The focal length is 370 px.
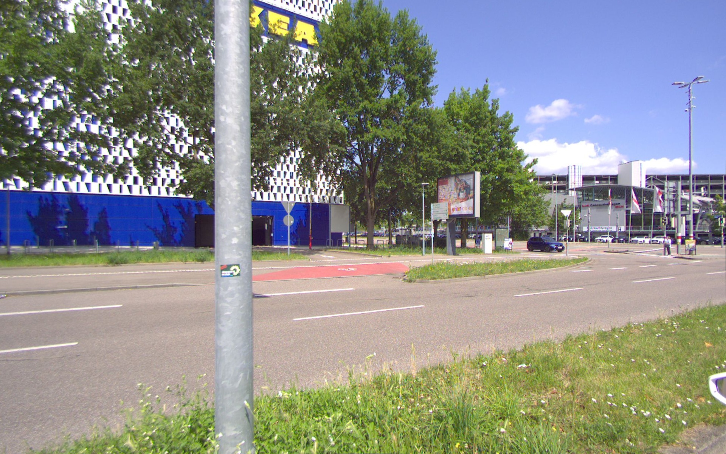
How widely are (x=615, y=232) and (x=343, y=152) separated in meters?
72.0

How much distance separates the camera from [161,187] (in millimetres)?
33257

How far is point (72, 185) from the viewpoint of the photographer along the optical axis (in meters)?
29.7

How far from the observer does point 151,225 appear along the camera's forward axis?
32882 mm

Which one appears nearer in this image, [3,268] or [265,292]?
[265,292]

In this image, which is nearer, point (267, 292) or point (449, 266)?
point (267, 292)

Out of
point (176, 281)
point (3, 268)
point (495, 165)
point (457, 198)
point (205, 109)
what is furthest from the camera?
point (495, 165)

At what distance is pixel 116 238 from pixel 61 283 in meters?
23.9

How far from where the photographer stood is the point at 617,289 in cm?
1009

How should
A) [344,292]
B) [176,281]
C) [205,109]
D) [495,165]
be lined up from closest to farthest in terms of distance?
1. [205,109]
2. [344,292]
3. [176,281]
4. [495,165]

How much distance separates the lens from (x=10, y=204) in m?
27.8

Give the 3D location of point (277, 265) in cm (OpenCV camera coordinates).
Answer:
(-397, 154, 1671)

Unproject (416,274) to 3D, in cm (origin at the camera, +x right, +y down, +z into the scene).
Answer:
(183, 154, 1349)

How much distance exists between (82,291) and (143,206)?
84.1 ft

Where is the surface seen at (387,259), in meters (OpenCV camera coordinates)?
(1.16, 1.54, 20.05)

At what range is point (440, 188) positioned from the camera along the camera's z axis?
1040 inches

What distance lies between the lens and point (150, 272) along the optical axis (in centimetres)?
1376

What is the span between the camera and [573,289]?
1020cm

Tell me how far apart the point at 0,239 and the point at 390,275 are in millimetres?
30876

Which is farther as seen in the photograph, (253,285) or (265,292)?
(253,285)

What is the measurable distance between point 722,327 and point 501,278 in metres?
7.83

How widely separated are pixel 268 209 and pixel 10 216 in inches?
778

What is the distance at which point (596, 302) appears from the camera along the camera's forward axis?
26.6 feet
